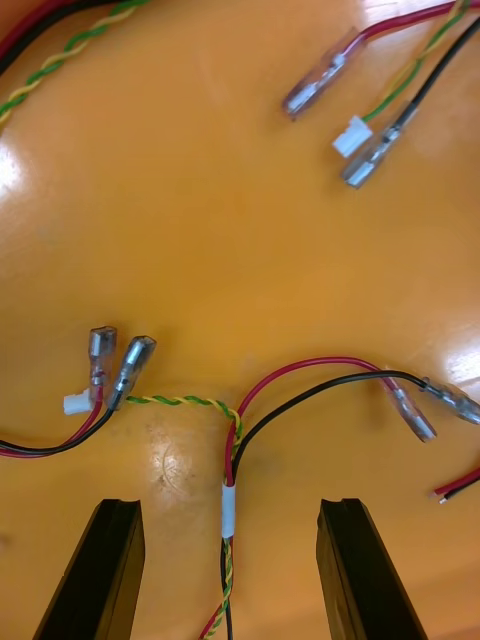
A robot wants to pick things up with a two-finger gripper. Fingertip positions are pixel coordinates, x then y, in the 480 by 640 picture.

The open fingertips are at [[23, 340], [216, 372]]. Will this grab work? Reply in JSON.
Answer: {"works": true}

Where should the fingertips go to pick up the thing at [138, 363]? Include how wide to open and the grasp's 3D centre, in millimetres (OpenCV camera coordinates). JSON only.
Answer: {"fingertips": [[46, 352], [165, 400]], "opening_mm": 37, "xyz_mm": [-37, 17, 117]}

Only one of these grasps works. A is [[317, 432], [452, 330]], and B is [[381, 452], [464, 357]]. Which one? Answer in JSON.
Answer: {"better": "B", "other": "slips"}

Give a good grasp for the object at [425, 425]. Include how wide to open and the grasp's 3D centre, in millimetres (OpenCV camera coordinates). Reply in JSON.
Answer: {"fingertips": [[372, 436], [458, 376]], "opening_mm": 33, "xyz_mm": [59, 28, 126]}

